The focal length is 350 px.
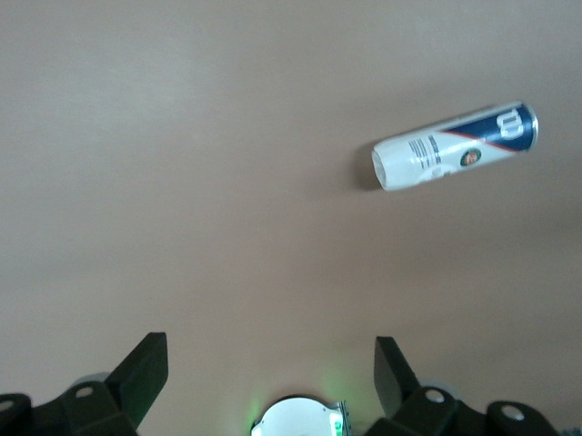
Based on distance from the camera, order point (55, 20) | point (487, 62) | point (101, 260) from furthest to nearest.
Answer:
1. point (101, 260)
2. point (487, 62)
3. point (55, 20)

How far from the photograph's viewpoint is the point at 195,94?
1.642 feet

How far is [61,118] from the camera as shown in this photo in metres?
0.501

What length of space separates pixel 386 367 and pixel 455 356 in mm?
665

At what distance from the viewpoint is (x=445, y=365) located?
69.9cm

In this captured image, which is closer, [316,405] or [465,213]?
[465,213]

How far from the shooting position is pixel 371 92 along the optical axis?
514mm

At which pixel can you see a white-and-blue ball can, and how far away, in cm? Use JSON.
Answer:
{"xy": [456, 145], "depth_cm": 47.5}

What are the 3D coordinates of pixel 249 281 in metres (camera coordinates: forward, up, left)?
(0.608, -0.102, 0.076)

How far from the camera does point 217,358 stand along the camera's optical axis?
0.660 meters

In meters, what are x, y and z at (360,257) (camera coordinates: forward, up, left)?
(0.605, -0.061, -0.114)

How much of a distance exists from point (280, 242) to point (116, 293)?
11.64 inches

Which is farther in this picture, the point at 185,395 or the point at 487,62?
the point at 185,395

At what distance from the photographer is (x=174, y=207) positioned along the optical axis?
0.555 m

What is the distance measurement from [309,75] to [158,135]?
0.237m

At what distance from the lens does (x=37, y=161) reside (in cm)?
51.9

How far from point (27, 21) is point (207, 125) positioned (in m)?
0.259

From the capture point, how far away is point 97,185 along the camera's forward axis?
0.536 meters
